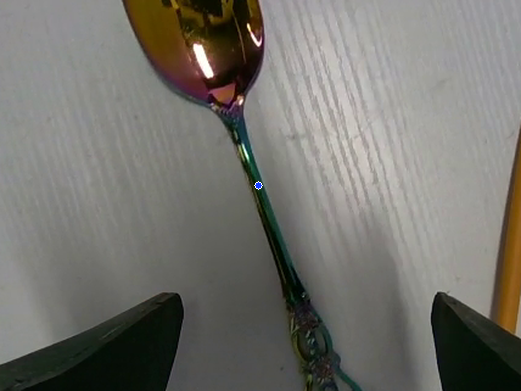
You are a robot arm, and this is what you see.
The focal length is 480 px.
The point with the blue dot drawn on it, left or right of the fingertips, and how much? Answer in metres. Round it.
0.02 m left.
